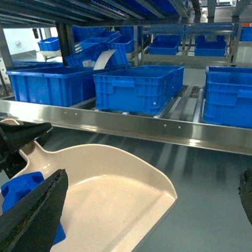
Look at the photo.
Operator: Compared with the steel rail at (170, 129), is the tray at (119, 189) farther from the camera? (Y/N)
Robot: N
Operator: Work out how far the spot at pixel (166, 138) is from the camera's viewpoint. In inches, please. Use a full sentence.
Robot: From the viewpoint of this photo, the spot at pixel (166, 138) is 33.5 inches away.
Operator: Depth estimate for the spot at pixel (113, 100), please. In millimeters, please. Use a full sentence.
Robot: The estimated depth of the spot at pixel (113, 100) from the camera is 1006 millimeters.
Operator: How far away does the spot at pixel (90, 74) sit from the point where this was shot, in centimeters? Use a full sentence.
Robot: Along the camera's viewing axis, the spot at pixel (90, 74) is 113.2 centimeters out.
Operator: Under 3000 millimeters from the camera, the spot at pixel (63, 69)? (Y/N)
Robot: Y
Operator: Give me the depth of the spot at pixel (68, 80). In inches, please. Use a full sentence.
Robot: From the lens, the spot at pixel (68, 80) is about 38.6 inches away.
